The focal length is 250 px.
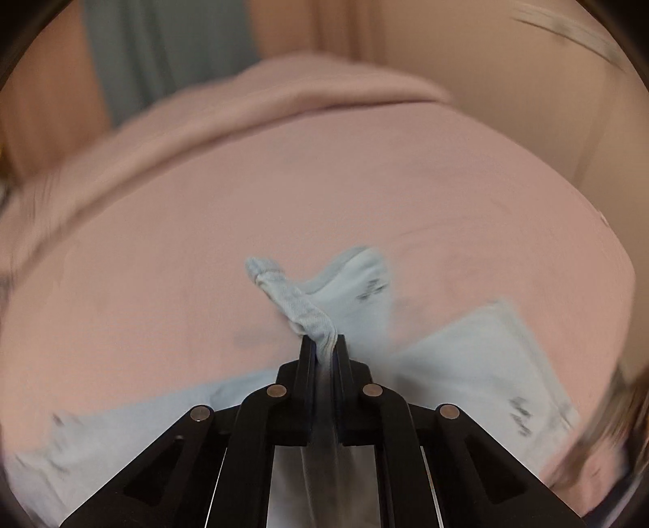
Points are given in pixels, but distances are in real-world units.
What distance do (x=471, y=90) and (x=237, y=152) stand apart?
87.7 cm

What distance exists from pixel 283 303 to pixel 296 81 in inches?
17.82

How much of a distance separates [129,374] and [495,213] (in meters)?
0.341

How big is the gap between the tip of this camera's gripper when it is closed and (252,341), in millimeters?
49

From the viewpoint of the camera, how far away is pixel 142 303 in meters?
0.174

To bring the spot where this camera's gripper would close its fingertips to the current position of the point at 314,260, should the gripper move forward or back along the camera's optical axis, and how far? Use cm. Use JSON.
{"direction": "forward", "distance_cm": 5.0}

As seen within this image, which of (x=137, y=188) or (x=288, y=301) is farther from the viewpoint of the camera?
(x=137, y=188)

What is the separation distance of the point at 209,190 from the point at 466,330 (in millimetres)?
292

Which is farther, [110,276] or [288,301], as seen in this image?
[110,276]

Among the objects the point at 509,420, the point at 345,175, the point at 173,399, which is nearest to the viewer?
the point at 509,420

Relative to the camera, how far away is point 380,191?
0.222m

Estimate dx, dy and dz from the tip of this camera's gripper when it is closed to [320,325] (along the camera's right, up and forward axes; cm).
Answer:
(-0.4, 1.1, 0.2)

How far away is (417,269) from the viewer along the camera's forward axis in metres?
0.165

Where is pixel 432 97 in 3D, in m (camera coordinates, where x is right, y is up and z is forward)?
(0.242, 0.406, 0.421)

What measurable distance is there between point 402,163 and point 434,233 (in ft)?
0.379

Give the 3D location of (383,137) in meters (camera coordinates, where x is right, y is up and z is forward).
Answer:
(0.079, 0.190, 0.299)

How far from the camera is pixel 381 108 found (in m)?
0.387

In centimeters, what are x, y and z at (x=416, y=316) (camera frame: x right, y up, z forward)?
(5.5, -2.3, 14.2)

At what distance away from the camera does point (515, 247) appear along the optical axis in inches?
6.55

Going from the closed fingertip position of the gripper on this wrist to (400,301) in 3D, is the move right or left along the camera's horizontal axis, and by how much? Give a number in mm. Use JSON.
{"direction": "right", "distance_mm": 46}

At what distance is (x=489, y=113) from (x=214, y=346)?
0.995m

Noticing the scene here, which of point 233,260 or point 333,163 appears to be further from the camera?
point 333,163

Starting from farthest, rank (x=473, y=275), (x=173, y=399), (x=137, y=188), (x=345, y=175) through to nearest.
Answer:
(x=137, y=188) > (x=345, y=175) > (x=473, y=275) > (x=173, y=399)

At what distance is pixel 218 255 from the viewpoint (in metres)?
0.195

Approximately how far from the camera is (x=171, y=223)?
0.775 ft

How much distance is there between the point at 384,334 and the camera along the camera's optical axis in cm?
13.4

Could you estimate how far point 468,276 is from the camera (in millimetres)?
156
